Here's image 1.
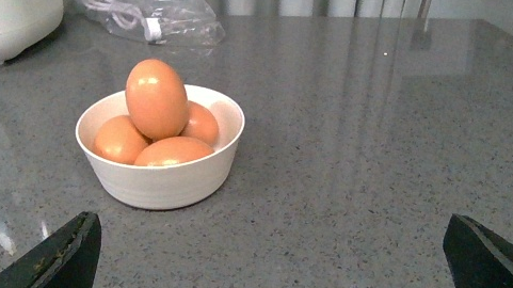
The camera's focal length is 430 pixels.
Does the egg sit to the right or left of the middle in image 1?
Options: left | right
left
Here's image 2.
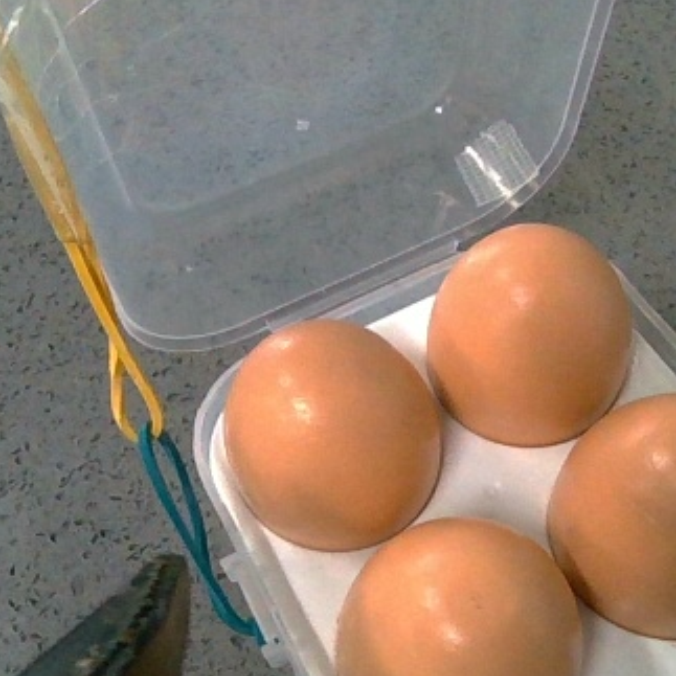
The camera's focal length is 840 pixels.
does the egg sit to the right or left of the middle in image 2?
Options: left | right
right
